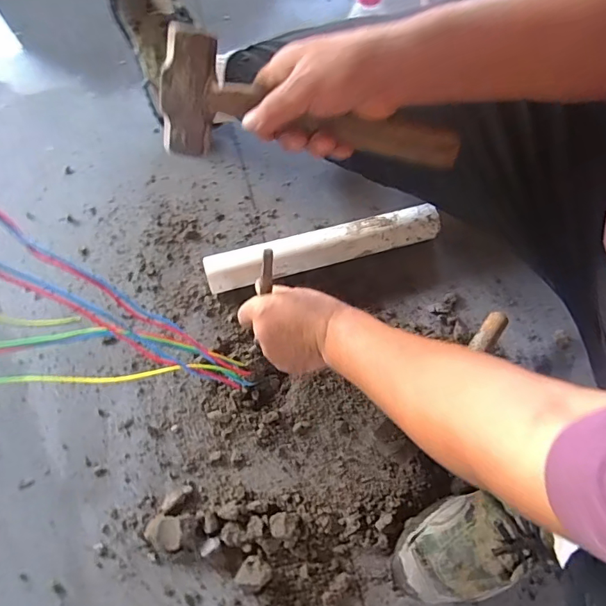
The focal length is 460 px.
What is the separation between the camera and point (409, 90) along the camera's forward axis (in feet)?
1.147

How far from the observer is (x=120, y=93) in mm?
767

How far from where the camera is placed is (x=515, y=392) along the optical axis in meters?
0.289

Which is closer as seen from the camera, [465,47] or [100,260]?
[465,47]

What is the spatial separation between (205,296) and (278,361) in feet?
0.680

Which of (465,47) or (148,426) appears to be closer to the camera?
(465,47)

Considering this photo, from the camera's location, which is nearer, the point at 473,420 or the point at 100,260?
the point at 473,420

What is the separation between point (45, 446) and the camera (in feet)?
1.951

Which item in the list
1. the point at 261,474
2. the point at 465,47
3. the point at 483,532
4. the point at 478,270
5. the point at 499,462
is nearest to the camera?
the point at 499,462

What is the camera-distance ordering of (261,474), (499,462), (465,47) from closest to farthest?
(499,462)
(465,47)
(261,474)

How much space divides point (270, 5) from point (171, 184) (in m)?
0.396

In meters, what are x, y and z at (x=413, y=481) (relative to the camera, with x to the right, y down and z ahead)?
(0.135, 0.215, 0.558)

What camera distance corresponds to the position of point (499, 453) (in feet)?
0.840

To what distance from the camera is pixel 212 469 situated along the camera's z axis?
0.580 meters

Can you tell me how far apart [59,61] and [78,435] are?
2.066ft

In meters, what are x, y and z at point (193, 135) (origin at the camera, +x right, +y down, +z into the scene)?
(-0.095, -0.146, 0.400)

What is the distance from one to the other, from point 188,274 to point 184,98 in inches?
12.17

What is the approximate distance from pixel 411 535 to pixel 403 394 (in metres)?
0.270

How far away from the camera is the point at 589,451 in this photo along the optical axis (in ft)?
0.704

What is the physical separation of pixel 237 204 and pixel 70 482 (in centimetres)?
43.0

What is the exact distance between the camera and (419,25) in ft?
1.075

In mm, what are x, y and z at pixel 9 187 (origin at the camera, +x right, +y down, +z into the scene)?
(-444, -177, 709)

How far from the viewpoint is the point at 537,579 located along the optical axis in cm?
53.6
